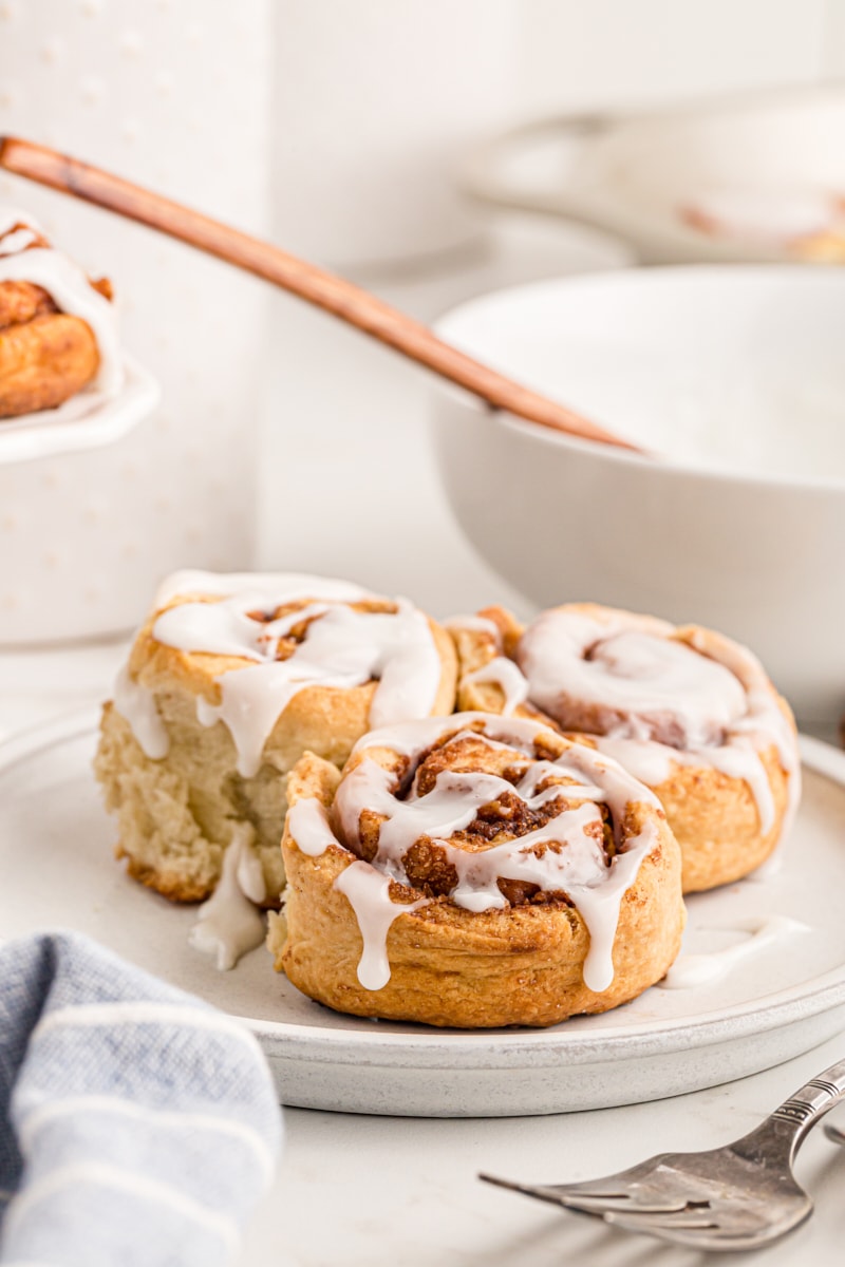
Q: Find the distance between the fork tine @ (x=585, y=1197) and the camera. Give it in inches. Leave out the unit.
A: 17.3
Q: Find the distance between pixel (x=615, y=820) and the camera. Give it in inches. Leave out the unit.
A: 20.1
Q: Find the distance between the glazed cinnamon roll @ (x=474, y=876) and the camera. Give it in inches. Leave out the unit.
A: 19.2
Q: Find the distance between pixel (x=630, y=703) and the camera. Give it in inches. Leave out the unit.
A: 21.9
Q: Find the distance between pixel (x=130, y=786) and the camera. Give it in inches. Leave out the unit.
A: 22.1
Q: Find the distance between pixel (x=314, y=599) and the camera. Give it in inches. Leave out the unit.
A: 22.9
